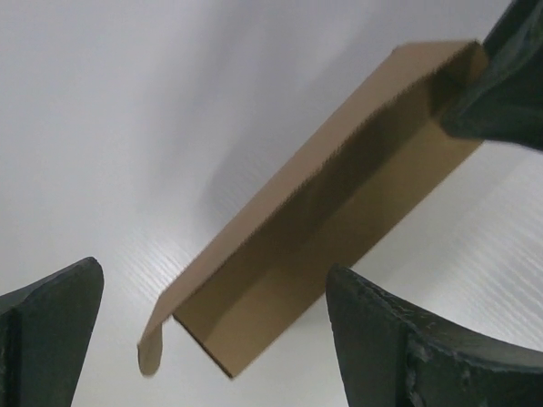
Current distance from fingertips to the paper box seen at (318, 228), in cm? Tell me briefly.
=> From the fingertips, the distance to the paper box seen at (318, 228) comes to 5.9 centimeters.
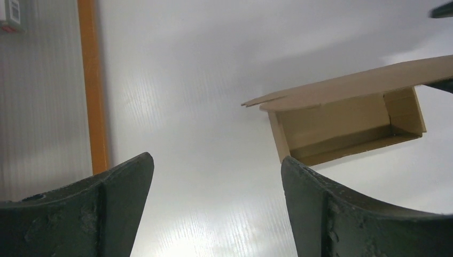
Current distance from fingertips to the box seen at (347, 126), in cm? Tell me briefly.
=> From the fingertips, the distance to the box seen at (347, 126) comes to 26.6 centimeters.
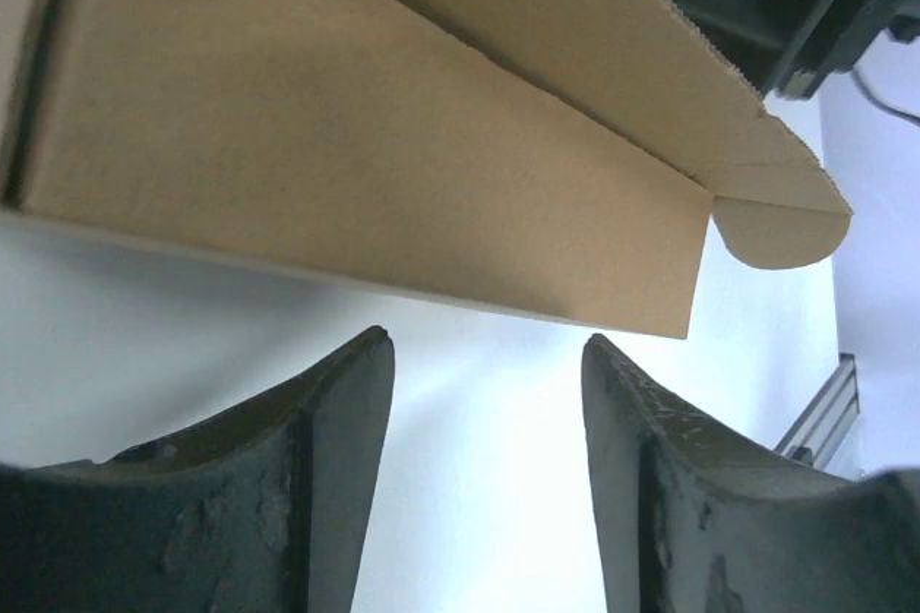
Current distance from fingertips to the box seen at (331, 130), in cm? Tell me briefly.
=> From the fingertips, the distance to the box seen at (331, 130) comes to 6.7 centimeters.
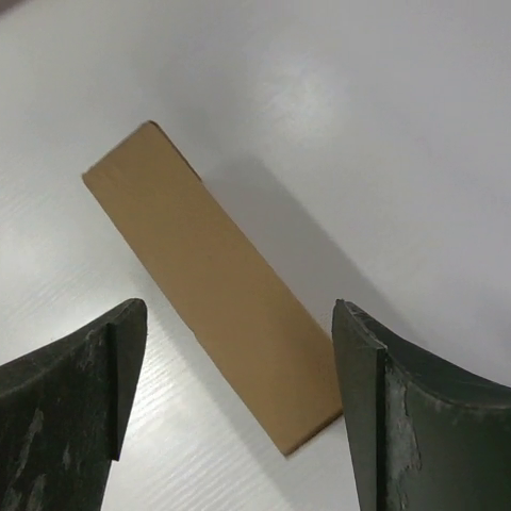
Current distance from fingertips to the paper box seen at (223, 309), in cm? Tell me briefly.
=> From the fingertips, the distance to the paper box seen at (223, 309) comes to 7.7 centimeters.
